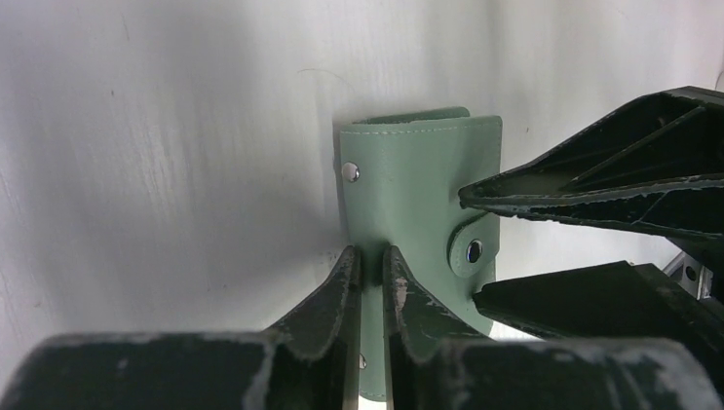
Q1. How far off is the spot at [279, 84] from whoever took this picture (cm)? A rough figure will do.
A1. 13 centimeters

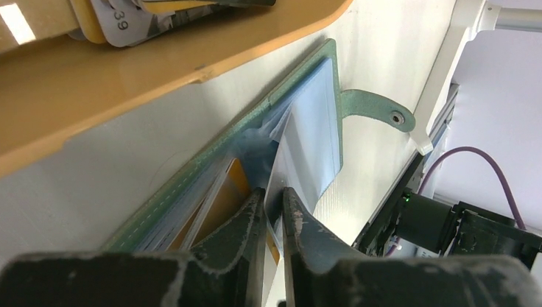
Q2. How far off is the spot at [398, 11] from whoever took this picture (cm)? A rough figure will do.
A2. 24 centimeters

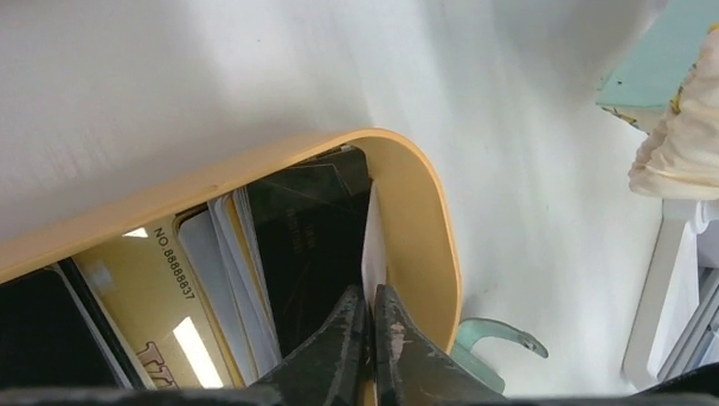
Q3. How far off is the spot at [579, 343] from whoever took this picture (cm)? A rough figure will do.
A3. 36 centimeters

